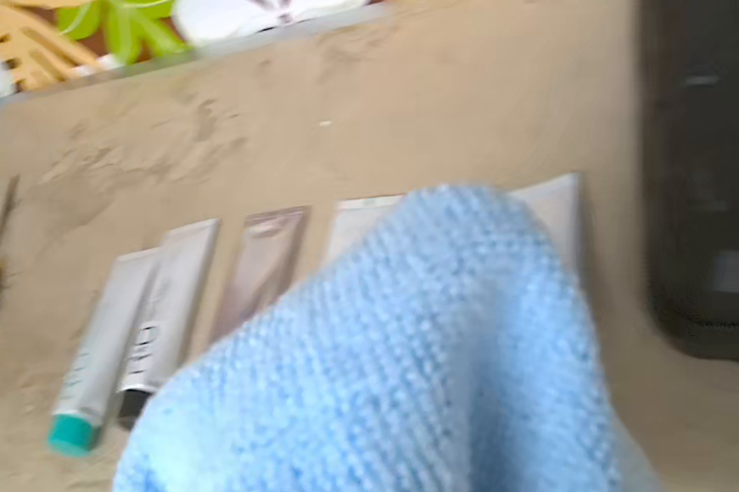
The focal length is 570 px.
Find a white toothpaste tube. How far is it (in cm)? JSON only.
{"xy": [87, 389], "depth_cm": 41.0}
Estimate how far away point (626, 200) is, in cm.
31.2
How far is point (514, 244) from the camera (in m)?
0.079
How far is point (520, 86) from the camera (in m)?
0.375
